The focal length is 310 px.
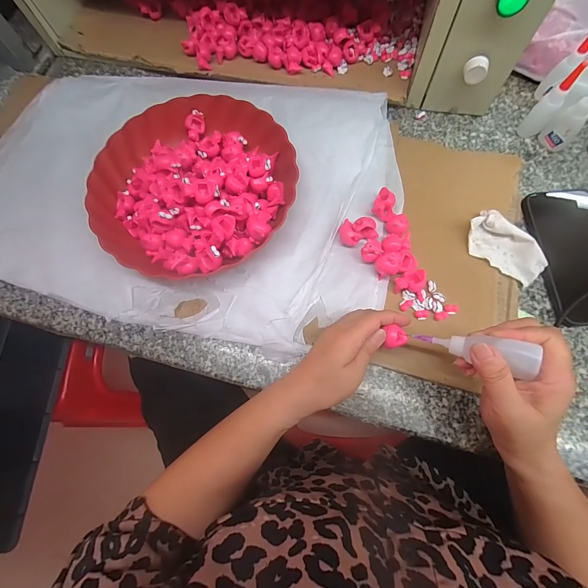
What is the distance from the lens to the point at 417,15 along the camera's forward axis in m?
0.446

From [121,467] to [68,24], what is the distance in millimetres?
1506

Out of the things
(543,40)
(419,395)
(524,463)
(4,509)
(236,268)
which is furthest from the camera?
(4,509)

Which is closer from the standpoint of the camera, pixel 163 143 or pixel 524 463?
pixel 524 463

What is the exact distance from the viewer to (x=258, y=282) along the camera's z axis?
0.360m

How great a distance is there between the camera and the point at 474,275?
1.166 feet

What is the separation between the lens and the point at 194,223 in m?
0.349

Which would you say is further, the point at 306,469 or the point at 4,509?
the point at 4,509

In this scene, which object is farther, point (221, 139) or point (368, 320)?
point (221, 139)

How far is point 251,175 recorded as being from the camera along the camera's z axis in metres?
0.362

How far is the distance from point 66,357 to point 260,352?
0.493m

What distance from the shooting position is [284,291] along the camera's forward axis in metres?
0.355

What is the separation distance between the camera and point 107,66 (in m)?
0.492

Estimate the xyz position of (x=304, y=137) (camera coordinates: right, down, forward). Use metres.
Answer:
(0.014, -0.202, 0.400)

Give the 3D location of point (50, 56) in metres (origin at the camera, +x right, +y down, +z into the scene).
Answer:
(-0.399, -0.389, 0.506)

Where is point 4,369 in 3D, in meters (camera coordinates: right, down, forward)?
(-0.457, 0.119, 0.488)

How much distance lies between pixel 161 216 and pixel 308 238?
0.165 metres

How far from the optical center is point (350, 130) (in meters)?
0.389

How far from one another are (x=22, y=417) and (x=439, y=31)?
2.687 feet

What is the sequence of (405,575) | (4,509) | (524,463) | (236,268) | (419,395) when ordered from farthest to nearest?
(4,509) > (236,268) > (419,395) > (524,463) > (405,575)

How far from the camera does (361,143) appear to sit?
38.7cm

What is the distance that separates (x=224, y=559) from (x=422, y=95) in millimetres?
538

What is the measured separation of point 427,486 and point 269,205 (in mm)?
434
